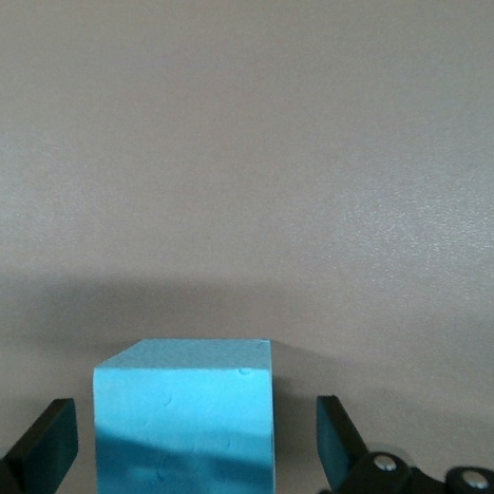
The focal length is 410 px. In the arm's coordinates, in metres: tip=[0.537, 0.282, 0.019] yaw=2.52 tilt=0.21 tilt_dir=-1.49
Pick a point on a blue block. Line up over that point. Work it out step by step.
Blue block: pixel (185, 405)
Going straight down, the gripper lands at: (197, 403)
Gap right in the image ≈ 0.003 m
Gap up in the image ≈ 0.010 m
Image right, in the arm's axes = (cos(yaw), sin(yaw)) = (cos(2.52), sin(2.52)) = (-0.813, 0.582)
Image up, in the arm's axes = (-sin(yaw), cos(yaw)) = (-0.582, -0.813)
Move = gap right × image right + gap up × image up = 0.003 × (-0.813, 0.582) + 0.010 × (-0.582, -0.813) = (-0.008, -0.006) m
Target = tip + move = (0.537, 0.282) + (-0.008, -0.006) = (0.529, 0.276) m
Distance to move = √((-0.008)² + (-0.006)²) = 0.010 m
Already lined up (within 0.02 m)? 0.010 < 0.02, so yes
